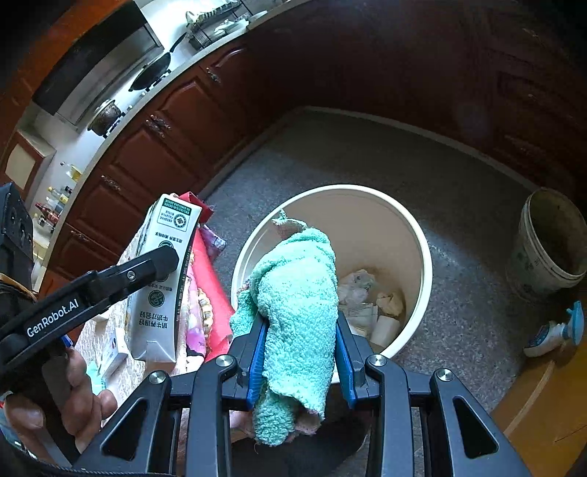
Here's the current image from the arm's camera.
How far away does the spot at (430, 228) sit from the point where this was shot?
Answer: The range from the camera to the spot at (430, 228) is 0.686 m.
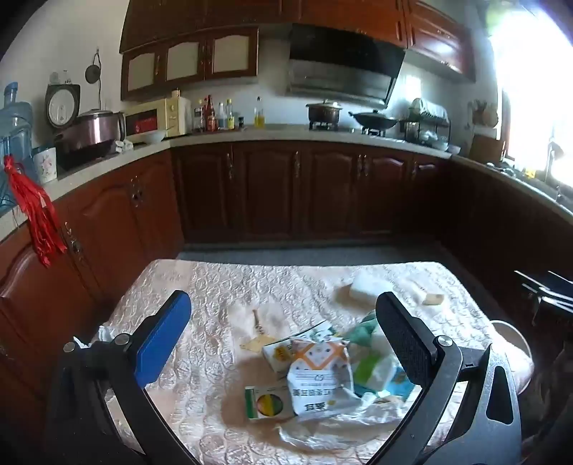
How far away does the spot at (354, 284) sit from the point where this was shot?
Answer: The range from the camera to the spot at (354, 284) is 0.431 m.
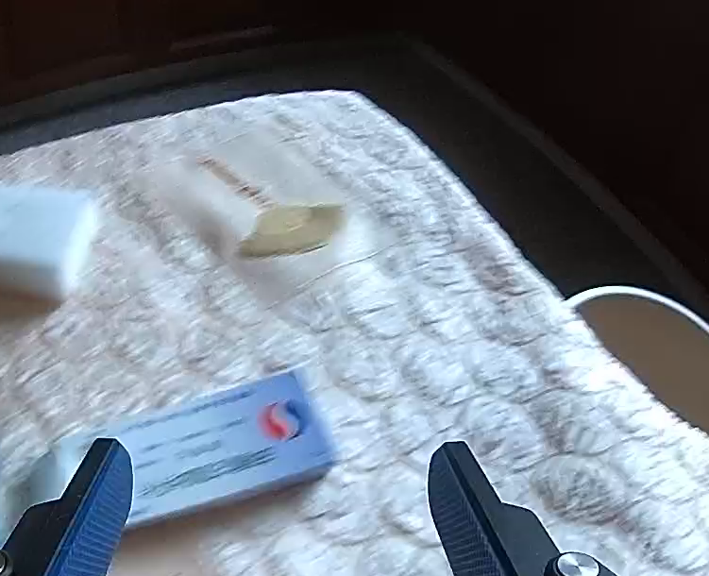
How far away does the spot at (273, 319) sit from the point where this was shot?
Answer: The range from the camera to the spot at (273, 319) is 0.297 m.
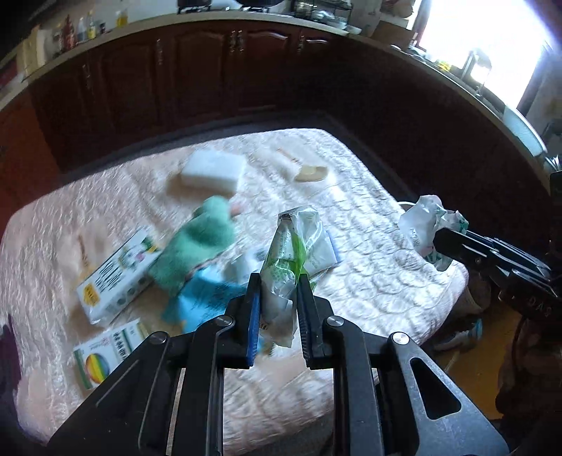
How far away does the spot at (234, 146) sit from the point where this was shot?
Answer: The range from the camera to the spot at (234, 146) is 0.379 m.
